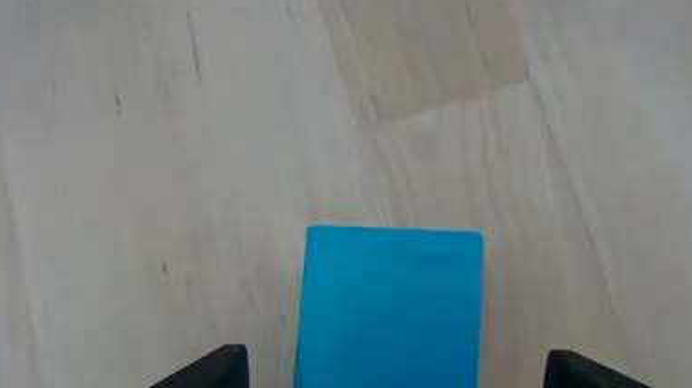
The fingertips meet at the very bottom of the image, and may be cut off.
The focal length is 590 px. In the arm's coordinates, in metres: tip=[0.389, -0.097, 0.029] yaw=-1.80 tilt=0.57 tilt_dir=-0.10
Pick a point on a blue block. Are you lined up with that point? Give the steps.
Blue block: at (425, 275)
Where the gripper would land: (393, 379)
Offset right in the picture ≈ 0.006 m
Offset up in the picture ≈ 0.017 m
Picture right, in the arm's axes = (cos(yaw), sin(yaw)) = (cos(-1.80), sin(-1.80)) = (-0.227, -0.974)
Picture up, in the arm's axes = (-sin(yaw), cos(yaw)) = (0.974, -0.227)
Move = offset right · picture right + offset up · picture up = 0.006 · (-0.227, -0.974) + 0.017 · (0.974, -0.227) = (0.015, -0.010) m
New position = tip + move = (0.389, -0.097) + (0.015, -0.010) = (0.404, -0.107) m
Length of the move = √(0.015² + (-0.010)²) = 0.018 m
Lined up (within 0.02 m)? 0.018 < 0.02, so yes
